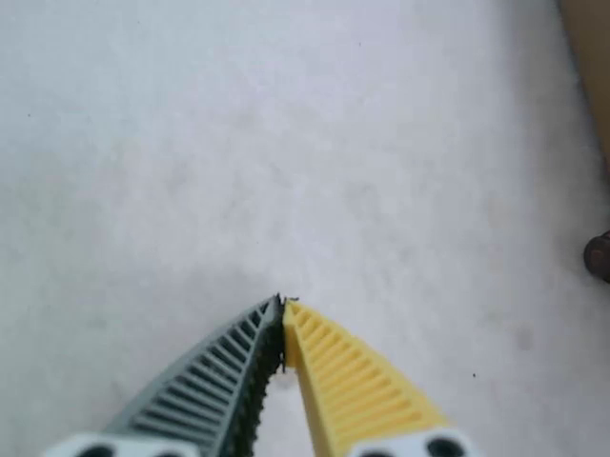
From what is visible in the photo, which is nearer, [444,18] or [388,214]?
[388,214]

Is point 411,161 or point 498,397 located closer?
point 498,397

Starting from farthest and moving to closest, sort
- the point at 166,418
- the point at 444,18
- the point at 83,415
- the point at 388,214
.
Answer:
the point at 444,18
the point at 388,214
the point at 83,415
the point at 166,418

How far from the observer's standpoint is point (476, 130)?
0.186 meters

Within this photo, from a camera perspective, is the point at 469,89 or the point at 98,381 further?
the point at 469,89

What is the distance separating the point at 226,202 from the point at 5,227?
0.082m

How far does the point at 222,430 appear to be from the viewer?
82 mm

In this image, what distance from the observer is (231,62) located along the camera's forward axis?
7.59 inches

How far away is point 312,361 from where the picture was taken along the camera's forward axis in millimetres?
107

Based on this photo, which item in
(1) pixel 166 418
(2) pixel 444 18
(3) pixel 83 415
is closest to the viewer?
(1) pixel 166 418

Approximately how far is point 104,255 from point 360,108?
0.120 meters

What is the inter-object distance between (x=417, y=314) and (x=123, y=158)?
0.130m

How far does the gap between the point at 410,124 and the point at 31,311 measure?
163mm

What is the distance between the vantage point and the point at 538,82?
7.74 inches

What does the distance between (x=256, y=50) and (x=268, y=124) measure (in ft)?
0.129

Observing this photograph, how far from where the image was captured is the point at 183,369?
3.82 inches

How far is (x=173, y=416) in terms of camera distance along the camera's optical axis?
0.274ft

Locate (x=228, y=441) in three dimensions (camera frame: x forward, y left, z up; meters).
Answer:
(0.081, 0.014, -0.039)

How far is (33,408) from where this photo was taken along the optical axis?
141 millimetres

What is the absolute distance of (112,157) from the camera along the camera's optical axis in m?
0.174

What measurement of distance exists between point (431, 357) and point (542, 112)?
0.120m

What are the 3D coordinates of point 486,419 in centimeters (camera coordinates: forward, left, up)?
(14.6, -6.1, -6.4)

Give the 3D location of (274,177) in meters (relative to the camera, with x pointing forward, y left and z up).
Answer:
(0.174, 0.013, 0.021)
